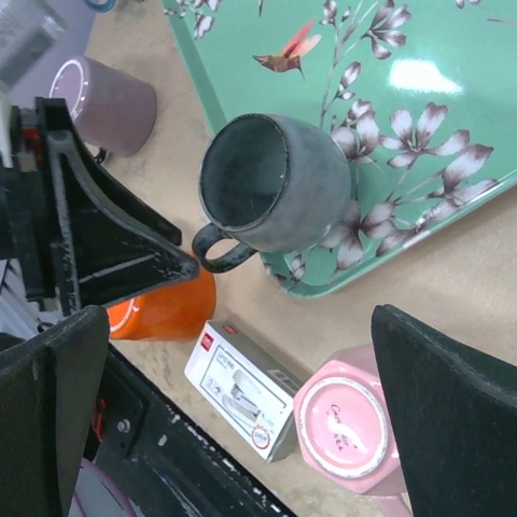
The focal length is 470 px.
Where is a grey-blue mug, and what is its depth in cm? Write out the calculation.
Location: (260, 182)
Endpoints: (199, 189), (348, 205)
Size in the image = sqrt((348 - 199)^2 + (205 - 189)^2) = 150 px
Physical size ≈ 10.6 cm
Distance = focal length * physical size / size in the image = 470 * 10.6 / 150 = 33.2 cm
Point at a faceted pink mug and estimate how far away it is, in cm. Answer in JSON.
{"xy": [348, 446], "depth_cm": 22.4}
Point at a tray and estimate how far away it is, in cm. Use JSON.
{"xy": [456, 97], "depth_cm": 30.9}
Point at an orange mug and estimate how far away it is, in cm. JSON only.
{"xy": [164, 315], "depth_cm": 39.9}
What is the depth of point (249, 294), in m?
0.413
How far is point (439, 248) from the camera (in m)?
0.311
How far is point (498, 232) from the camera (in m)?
0.289
